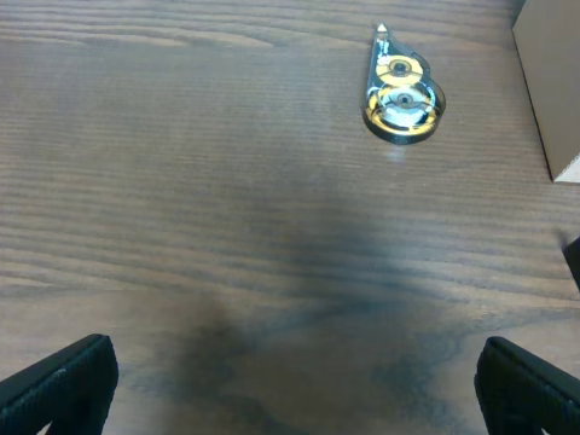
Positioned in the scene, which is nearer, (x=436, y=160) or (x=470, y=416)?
(x=470, y=416)

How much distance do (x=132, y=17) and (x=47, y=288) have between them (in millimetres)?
213

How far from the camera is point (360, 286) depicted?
0.19 meters

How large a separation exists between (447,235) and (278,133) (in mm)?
112

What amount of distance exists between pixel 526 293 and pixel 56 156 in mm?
265

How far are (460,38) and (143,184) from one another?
0.775 feet

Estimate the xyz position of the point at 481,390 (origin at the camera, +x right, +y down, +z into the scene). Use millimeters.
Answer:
(46, 42, 93)

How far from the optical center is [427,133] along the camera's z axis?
22.8cm

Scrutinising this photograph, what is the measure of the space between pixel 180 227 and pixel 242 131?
71 millimetres

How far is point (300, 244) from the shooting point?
7.87 inches

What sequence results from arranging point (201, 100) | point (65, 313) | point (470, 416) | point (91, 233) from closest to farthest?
point (470, 416)
point (65, 313)
point (91, 233)
point (201, 100)

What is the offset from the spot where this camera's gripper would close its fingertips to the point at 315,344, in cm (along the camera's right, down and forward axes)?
(1.2, 2.3, 8.0)

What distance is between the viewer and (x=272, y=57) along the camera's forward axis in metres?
0.27

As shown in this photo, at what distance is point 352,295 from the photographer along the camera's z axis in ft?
0.61

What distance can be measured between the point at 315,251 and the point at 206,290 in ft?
0.19

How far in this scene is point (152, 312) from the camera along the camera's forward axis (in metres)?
0.18

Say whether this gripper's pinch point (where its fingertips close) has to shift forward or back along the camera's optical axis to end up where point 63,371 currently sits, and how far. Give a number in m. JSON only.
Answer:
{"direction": "back", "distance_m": 0.019}

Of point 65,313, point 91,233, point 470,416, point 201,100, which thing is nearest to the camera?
point 470,416

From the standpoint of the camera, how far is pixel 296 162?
0.738ft

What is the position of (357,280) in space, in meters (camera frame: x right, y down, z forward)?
(0.032, 0.031, 0.190)

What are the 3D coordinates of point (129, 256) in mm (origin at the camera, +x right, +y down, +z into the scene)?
(-81, 20, 199)

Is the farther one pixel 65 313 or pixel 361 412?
pixel 65 313

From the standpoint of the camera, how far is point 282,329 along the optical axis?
17.9 cm

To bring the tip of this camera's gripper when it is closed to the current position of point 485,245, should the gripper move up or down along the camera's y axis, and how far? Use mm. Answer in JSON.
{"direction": "up", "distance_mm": 20}

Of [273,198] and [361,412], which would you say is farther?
[273,198]

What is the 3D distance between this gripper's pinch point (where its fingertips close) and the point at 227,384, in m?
0.09

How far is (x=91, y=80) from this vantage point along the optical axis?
0.26 meters
